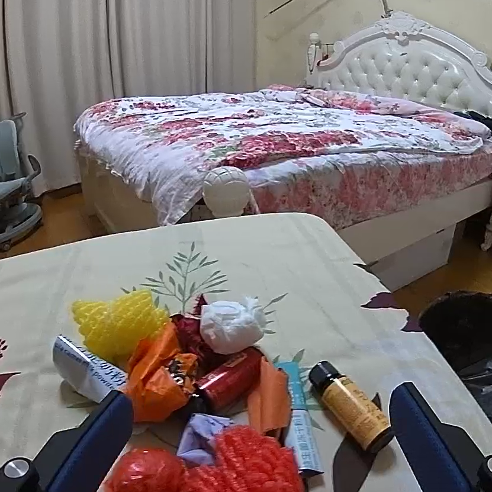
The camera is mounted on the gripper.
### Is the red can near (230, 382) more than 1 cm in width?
yes

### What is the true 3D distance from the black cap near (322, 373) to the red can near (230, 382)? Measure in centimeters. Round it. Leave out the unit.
6

